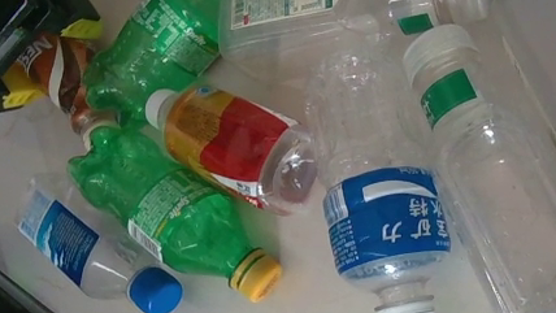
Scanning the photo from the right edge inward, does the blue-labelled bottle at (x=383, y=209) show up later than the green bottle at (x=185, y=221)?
No
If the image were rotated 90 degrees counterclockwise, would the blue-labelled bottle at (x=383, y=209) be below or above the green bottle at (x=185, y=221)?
Above
